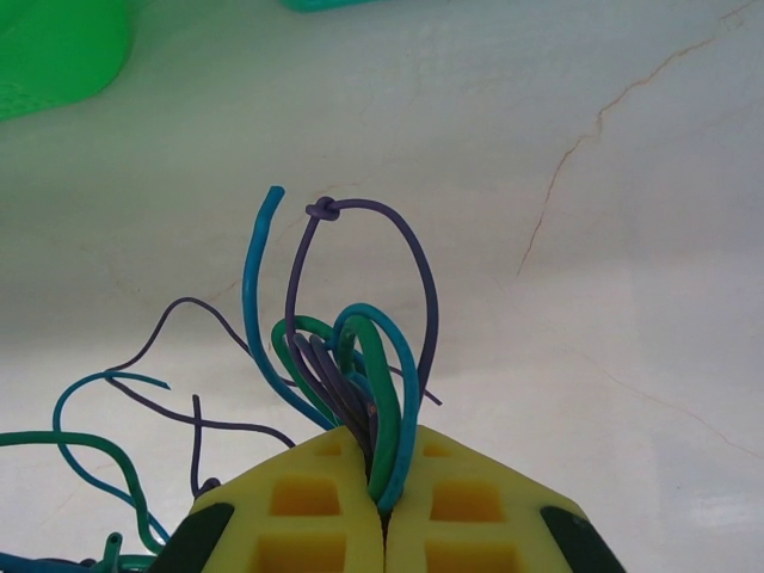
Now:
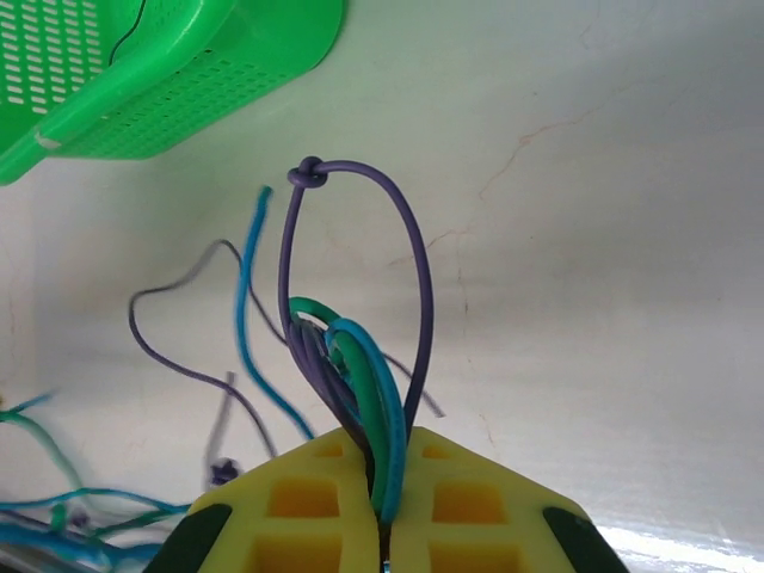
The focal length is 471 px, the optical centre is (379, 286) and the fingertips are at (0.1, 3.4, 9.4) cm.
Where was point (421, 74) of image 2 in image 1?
[215, 124]
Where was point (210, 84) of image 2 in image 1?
out of view
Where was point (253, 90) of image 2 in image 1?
[9, 109]
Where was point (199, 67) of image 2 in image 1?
out of view
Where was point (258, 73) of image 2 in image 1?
[20, 94]
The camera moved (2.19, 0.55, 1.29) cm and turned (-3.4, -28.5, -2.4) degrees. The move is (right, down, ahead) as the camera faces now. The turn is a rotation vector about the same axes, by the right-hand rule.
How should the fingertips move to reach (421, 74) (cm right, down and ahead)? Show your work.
Match in image 1: (215, 124)
Lens distortion: small
Corrected for the turn = (215, 124) rotated by (3.4, 28.5, 2.4) degrees = (463, 97)
Parallax in x = 463 - 421 = 42 px
Pixels from centre = 463 - 379 = 84 px
Depth = (focal length * move right - pixels from centre * move ahead) / parallax = (471 * 2.19 - 84 * 1.29) / 42 = (1031.49 - 108.36) / 42 = 923.13 / 42 = 22.0 cm
Right of the camera = (x - centre x) * depth / focal length = (421 - 379) * 22.0 / 471 = 2.0 cm
Down from the camera = (y - centre y) * depth / focal length = (74 - 286) * 22.0 / 471 = -9.9 cm
Offset = (right, down, depth) - fingertips = (2.0, -9.9, 22.0) - (0.1, 3.4, 9.4) = (1.9, -13.3, 12.6) cm
Between the fingers? no
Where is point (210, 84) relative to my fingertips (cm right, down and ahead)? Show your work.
Match in image 1: out of view, so can't triangulate
Estimated depth ~ 22.9 cm
Right of the camera = (x - centre x) * depth / focal length = (210 - 379) * 22.9 / 471 = -8.2 cm
Down from the camera = (y - centre y) * depth / focal length = (84 - 286) * 22.9 / 471 = -9.8 cm
Offset = (right, down, depth) - fingertips = (-8.2, -9.8, 22.9) - (0.1, 3.4, 9.4) = (-8.3, -13.2, 13.5) cm
Between the fingers? no
